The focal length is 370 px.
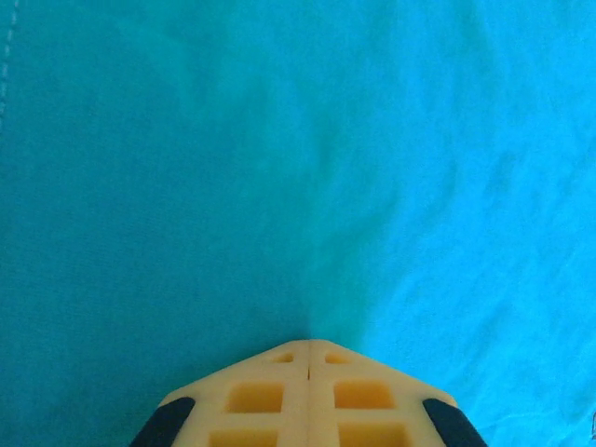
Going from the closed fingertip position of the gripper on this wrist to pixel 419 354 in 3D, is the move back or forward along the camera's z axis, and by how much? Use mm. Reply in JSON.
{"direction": "forward", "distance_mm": 19}

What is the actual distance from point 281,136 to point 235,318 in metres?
0.041

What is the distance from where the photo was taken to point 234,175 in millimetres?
76

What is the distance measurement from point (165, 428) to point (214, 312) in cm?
2.6

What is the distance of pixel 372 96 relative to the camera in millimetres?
91

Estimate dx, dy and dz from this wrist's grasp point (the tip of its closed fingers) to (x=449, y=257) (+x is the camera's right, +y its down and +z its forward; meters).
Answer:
(0.044, -0.025, 0.021)

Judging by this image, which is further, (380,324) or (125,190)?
(380,324)

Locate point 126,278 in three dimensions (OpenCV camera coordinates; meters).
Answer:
(-0.033, 0.010, 0.068)

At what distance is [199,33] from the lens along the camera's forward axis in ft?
0.227

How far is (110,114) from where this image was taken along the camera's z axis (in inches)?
2.50

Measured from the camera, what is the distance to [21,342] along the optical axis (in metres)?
0.061

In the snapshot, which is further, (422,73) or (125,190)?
(422,73)

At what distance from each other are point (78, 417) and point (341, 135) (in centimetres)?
7.9

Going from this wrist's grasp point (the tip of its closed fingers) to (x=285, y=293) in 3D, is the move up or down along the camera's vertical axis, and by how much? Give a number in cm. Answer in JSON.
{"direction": "up", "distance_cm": 1.9}

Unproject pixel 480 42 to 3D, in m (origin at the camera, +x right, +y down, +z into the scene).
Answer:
(0.053, -0.054, 0.108)

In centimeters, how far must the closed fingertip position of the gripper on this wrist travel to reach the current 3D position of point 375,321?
2.2

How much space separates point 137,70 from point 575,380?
0.218m

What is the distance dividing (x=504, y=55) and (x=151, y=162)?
0.365 feet

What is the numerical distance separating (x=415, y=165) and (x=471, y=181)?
25 millimetres

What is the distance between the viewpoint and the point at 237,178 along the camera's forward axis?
0.251 feet

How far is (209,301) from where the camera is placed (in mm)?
77

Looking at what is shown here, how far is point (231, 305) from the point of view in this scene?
79 mm

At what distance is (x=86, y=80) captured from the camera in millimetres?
61

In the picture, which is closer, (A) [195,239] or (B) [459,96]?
(A) [195,239]

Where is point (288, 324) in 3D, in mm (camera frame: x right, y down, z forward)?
(-3, 24, 87)
